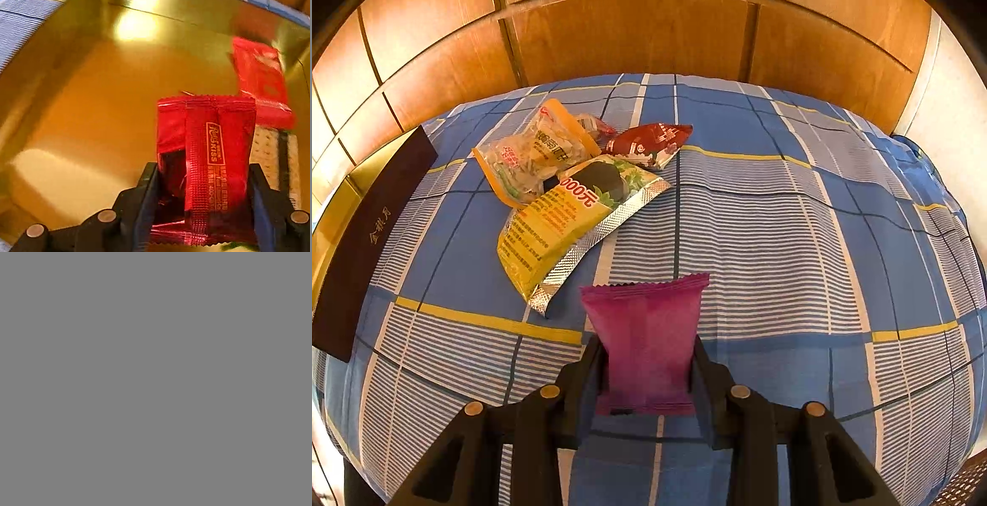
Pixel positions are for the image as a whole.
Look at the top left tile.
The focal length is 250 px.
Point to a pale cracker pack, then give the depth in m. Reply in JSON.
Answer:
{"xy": [270, 154], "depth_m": 0.176}

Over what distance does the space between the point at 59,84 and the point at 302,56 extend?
283mm

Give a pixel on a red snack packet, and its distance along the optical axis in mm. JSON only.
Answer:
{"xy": [207, 162], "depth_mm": 105}

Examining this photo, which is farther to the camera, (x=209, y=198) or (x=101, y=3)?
(x=101, y=3)

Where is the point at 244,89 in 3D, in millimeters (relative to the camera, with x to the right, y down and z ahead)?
(86, -35, 226)

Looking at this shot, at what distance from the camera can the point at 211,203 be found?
0.327ft

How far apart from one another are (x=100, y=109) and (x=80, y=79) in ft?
0.127

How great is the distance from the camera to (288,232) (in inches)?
2.69

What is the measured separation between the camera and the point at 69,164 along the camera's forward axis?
0.178 meters

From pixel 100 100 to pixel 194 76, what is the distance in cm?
9.4

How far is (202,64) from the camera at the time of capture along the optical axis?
24.9 centimetres

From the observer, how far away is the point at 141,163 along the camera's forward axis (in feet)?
0.609

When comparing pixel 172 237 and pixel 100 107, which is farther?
pixel 100 107

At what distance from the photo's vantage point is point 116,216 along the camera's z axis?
0.084 meters

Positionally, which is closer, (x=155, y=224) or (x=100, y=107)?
(x=155, y=224)

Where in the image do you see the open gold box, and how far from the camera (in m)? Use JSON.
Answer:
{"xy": [75, 106], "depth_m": 0.205}

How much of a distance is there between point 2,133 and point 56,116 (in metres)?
0.049

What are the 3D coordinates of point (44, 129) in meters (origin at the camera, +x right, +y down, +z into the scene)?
(-0.091, 0.005, 0.189)

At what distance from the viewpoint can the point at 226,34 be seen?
0.914ft

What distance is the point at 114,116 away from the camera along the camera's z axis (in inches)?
8.04
